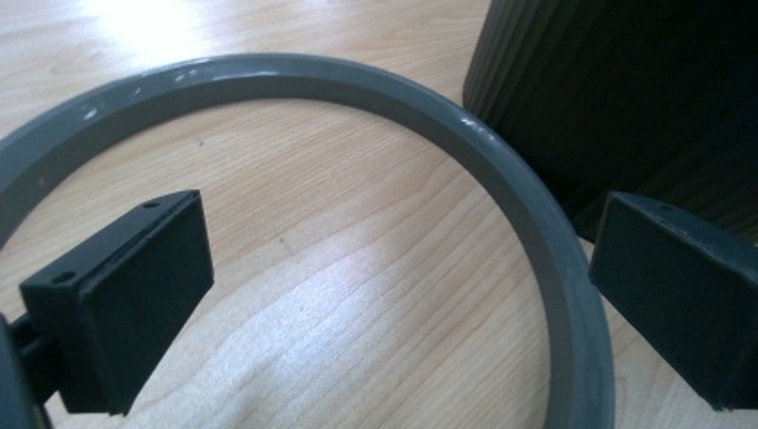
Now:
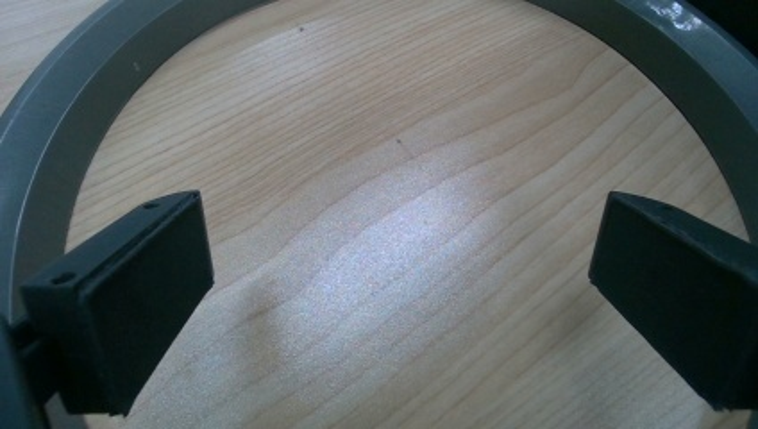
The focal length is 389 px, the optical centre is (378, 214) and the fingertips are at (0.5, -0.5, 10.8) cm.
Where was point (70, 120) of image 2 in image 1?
out of view
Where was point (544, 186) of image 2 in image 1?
[397, 272]
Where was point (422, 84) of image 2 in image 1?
[303, 190]
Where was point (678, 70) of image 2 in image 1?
[493, 176]
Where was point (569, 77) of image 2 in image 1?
[419, 181]
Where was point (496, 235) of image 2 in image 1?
[358, 315]
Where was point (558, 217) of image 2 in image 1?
[407, 296]
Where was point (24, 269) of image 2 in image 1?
out of view
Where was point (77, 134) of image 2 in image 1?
out of view
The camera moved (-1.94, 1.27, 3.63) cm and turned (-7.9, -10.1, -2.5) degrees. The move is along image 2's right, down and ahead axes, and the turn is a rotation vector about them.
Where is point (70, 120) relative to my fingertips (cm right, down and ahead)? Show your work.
Match in image 1: out of view, so can't triangulate
Estimated depth ≈ 12.4 cm
Right of the camera = (x - centre x) * depth / focal length = (70 - 378) * 12.4 / 389 = -9.8 cm
Down from the camera = (y - centre y) * depth / focal length = (120 - 214) * 12.4 / 389 = -3.0 cm
From the fingertips = (right, down, depth) - fingertips = (-9.8, -3.0, 12.4) - (0.5, -0.5, 10.8) = (-10.3, -2.5, 1.6) cm
Between the fingers? no
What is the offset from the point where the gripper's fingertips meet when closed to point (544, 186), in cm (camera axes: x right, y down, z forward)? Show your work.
Match in image 1: (397, 272)
Lens distortion: small
With the camera's turn undone = (397, 272) rotated by (7.9, 10.1, 2.5) degrees = (465, 221)
Disparity in x = 465 - 544 = -79 px
Pixels from centre = 465 - 378 = 87 px
Depth = (focal length * move right - pixels from centre * move ahead) / disparity = (389 * (-1.94) - 87 * 3.63) / (-79) = (-754.66 - 315.81) / (-79) = -1070.47 / (-79) = 13.6 cm
Right of the camera = (x - centre x) * depth / focal length = (544 - 378) * 13.6 / 389 = 5.8 cm
Down from the camera = (y - centre y) * depth / focal length = (186 - 214) * 13.6 / 389 = -1.0 cm
From the fingertips = (right, down, depth) - fingertips = (5.8, -1.0, 13.6) - (0.5, -0.5, 10.8) = (5.3, -0.5, 2.8) cm
Between the fingers? no
